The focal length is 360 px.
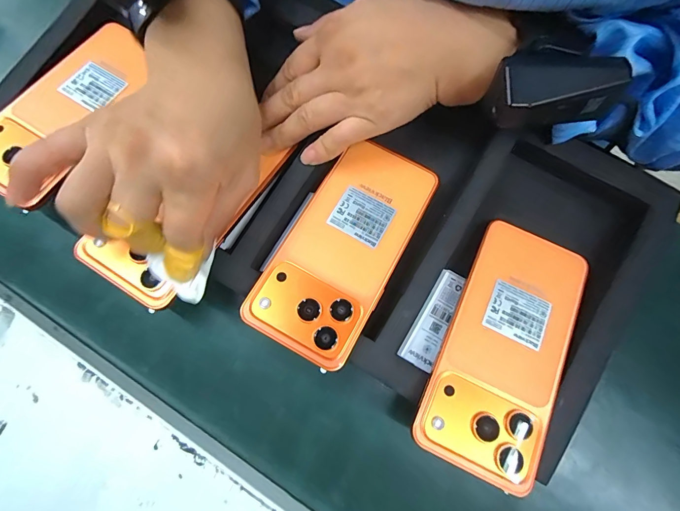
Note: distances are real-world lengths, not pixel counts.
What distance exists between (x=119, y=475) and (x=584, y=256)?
1.159 feet

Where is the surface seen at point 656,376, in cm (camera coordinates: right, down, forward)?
(22.3, 8.5, 25.6)

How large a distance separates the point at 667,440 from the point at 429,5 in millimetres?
331

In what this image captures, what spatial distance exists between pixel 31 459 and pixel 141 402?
8.1cm

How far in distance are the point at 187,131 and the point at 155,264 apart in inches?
3.64

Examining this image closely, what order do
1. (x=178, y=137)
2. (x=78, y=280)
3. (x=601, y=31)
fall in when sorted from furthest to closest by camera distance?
(x=78, y=280), (x=601, y=31), (x=178, y=137)

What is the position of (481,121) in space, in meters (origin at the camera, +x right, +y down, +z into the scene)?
(0.107, -0.102, 0.275)

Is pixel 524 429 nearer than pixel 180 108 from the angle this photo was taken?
No

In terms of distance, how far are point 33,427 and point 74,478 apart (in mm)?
46

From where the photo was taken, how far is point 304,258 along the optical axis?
9.69 inches

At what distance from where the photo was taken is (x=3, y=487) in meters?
0.24

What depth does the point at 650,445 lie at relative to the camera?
9.96 inches

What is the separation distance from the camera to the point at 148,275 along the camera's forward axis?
0.23m

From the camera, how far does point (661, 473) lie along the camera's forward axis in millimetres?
251

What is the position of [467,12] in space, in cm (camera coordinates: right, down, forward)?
(7.6, -14.6, 21.8)

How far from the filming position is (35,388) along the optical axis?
252 mm

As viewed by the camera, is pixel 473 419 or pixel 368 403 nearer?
pixel 473 419

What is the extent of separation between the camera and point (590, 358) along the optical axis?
235 mm

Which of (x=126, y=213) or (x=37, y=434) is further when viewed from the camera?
(x=37, y=434)

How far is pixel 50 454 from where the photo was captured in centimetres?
24.4

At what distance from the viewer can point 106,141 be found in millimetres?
178

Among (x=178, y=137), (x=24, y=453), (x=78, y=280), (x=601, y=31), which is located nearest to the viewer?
(x=178, y=137)

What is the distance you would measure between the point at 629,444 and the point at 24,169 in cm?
40.7
